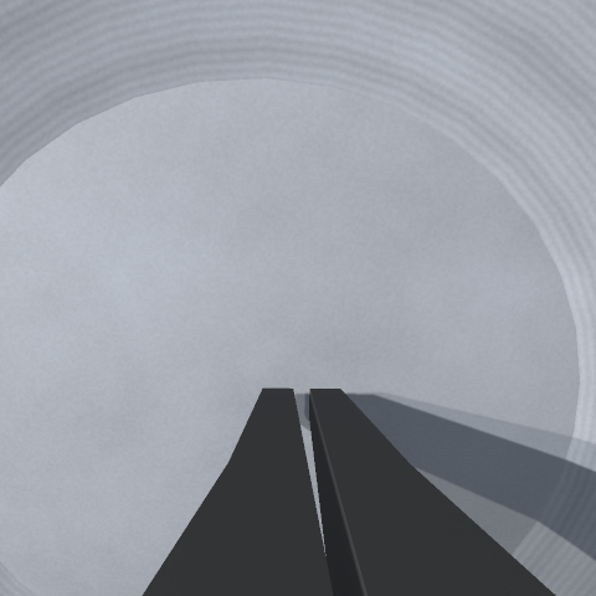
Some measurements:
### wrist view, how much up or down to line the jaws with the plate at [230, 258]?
up 2.9 cm

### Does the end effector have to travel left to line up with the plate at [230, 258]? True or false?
true

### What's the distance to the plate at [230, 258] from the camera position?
~13.1 cm

